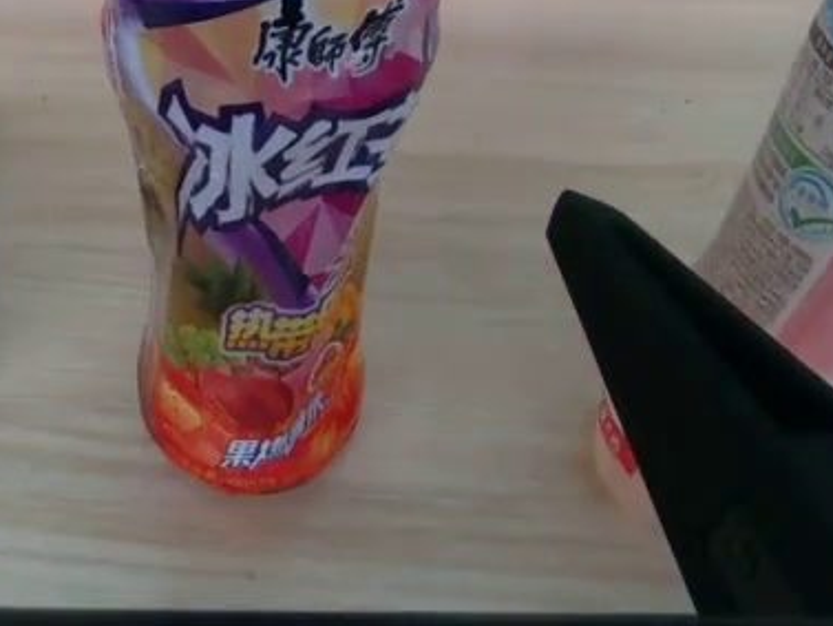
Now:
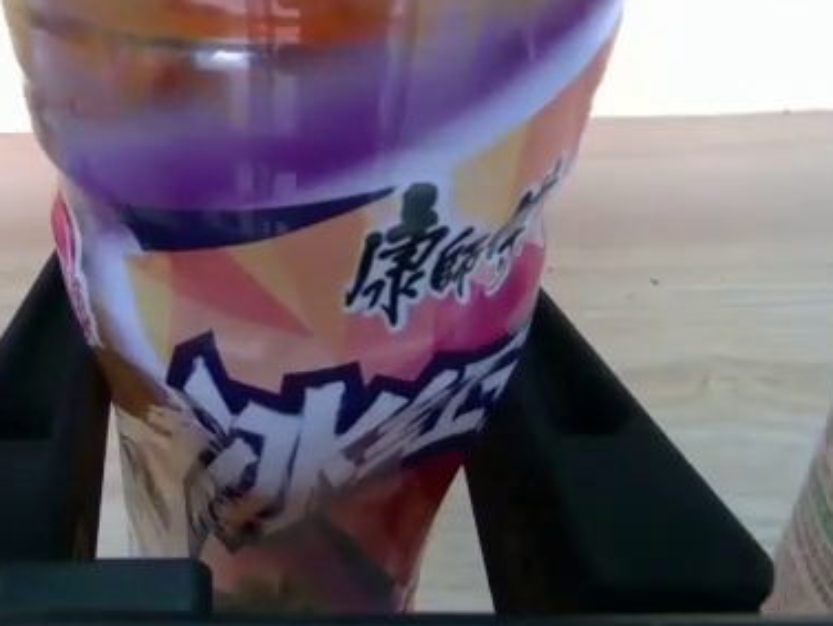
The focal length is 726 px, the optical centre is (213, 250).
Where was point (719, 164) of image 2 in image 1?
[771, 9]
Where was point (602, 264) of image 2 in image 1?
[640, 84]
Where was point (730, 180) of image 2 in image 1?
[779, 23]
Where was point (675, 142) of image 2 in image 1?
out of view
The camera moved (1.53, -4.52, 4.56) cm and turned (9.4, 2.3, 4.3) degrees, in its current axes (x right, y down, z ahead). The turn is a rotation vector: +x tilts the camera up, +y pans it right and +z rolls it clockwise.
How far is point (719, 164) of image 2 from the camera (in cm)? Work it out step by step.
Same point in image 1: (771, 9)
Lens distortion: too large to triangulate
Depth by eye ~ 40.4 cm
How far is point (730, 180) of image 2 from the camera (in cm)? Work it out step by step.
Same point in image 1: (779, 23)
Lens distortion: too large to triangulate
Depth by eye ~ 39.1 cm
